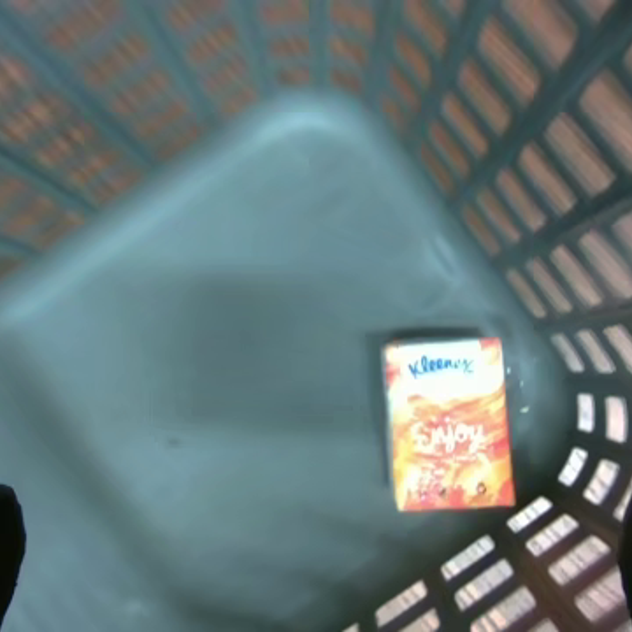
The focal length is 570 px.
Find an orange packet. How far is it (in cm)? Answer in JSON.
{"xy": [446, 395], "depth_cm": 25.1}
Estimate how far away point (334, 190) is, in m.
0.287
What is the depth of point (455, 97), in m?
0.206
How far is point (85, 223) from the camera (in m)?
0.281
